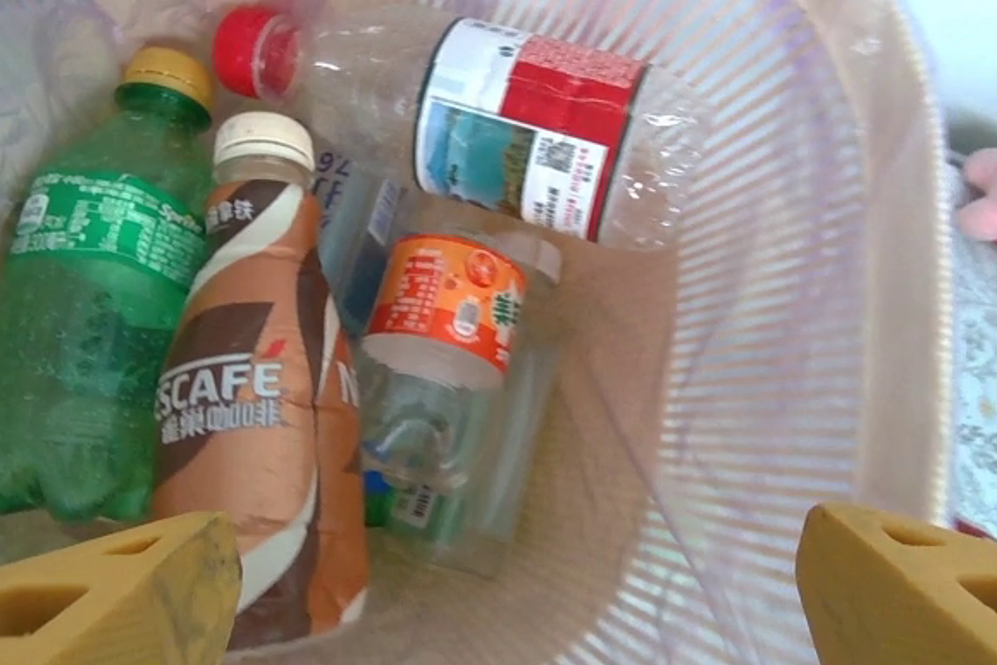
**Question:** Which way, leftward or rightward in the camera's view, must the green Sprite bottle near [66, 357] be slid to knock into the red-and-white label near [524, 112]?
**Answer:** rightward

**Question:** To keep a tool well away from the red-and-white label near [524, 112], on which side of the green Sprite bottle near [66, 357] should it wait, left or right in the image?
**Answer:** left

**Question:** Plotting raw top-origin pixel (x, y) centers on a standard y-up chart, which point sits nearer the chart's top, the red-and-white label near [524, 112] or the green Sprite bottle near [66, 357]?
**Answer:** the green Sprite bottle

